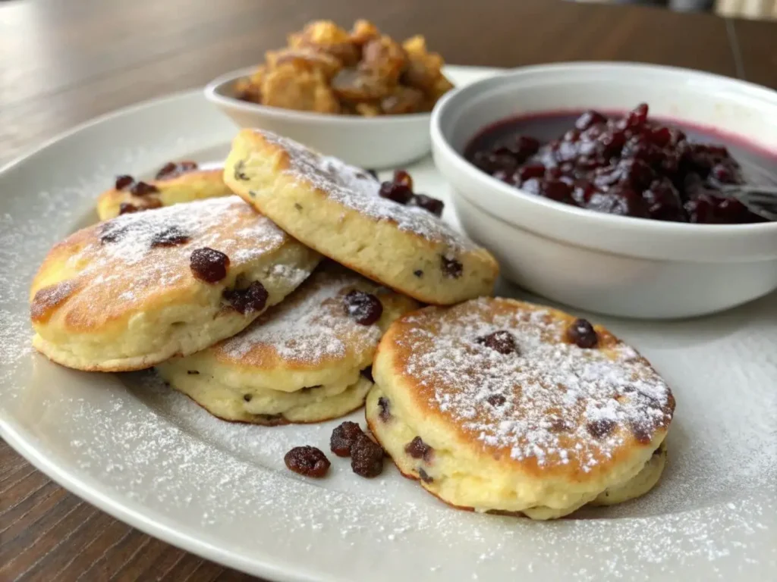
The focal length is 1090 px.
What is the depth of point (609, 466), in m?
0.251
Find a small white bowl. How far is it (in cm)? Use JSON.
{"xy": [331, 129], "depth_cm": 39.3}
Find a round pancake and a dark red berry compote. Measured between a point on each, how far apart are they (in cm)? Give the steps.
Round pancake: at (513, 408), depth ≈ 26.2 cm
Dark red berry compote: at (614, 166), depth ≈ 32.4 cm
Difference in the image plane ≈ 7.5 cm
Depth difference = 32.4 - 26.2 = 6.2 cm
Straight-line distance = sqrt(difference in the image plane^2 + depth difference^2) = sqrt(7.5^2 + 6.2^2) = 9.7 cm
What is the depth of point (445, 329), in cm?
29.0
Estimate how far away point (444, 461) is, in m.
0.256
